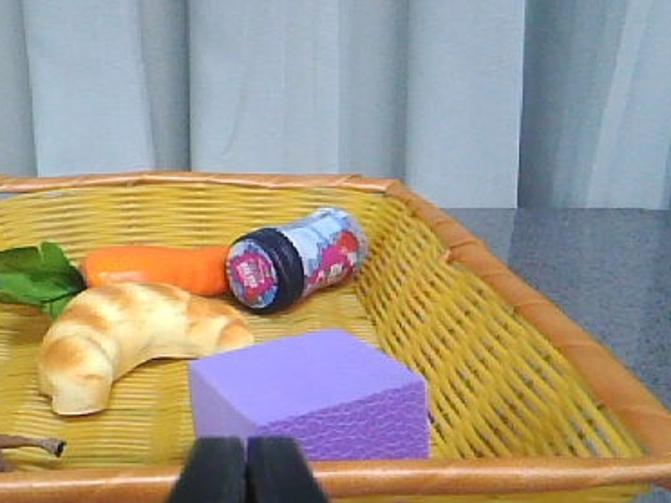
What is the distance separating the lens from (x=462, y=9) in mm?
720

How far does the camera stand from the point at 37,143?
0.714 metres

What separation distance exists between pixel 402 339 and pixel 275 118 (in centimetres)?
32.6

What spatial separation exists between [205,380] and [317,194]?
31.3cm

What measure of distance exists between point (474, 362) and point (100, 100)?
0.440 meters

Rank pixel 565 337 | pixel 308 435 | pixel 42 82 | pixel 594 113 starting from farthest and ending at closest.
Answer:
pixel 594 113 > pixel 42 82 > pixel 565 337 > pixel 308 435

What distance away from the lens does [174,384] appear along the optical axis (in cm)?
41.1

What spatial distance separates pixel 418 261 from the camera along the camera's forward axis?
1.607ft

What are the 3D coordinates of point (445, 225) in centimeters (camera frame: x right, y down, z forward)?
(5.8, -1.4, 48.6)

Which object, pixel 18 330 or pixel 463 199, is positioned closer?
pixel 18 330

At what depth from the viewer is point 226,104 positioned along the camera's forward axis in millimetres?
725

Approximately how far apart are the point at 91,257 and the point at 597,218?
43.8cm

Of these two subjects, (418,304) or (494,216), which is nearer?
(418,304)

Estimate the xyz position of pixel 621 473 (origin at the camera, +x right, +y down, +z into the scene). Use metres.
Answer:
(0.071, 0.056, 0.233)

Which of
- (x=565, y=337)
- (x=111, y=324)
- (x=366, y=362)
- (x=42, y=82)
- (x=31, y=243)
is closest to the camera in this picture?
(x=366, y=362)

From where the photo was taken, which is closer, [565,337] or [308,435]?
[308,435]

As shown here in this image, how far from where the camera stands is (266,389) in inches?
10.91

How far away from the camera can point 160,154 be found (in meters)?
0.747

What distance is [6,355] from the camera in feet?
1.428

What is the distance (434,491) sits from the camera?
0.222 metres

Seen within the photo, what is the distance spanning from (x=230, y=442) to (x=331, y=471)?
11.5 cm

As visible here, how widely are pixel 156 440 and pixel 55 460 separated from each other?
0.043 meters

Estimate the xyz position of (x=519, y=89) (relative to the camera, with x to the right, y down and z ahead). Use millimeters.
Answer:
(148, -131, 749)
